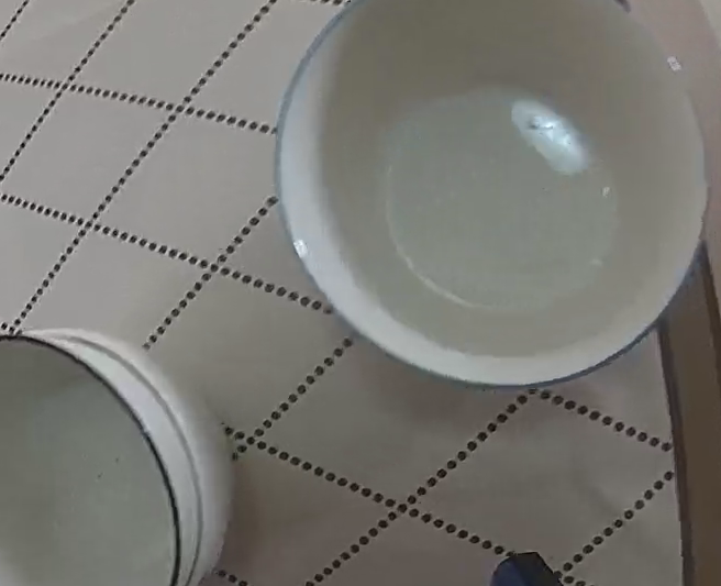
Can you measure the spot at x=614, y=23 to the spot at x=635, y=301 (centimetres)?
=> 7.4 cm
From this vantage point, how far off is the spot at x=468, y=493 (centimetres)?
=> 23.4 cm
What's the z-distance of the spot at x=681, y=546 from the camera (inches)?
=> 8.5 in
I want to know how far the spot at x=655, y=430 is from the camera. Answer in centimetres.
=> 21.9 cm
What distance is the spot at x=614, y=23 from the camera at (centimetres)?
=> 16.6 cm
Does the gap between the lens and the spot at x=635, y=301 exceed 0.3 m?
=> no
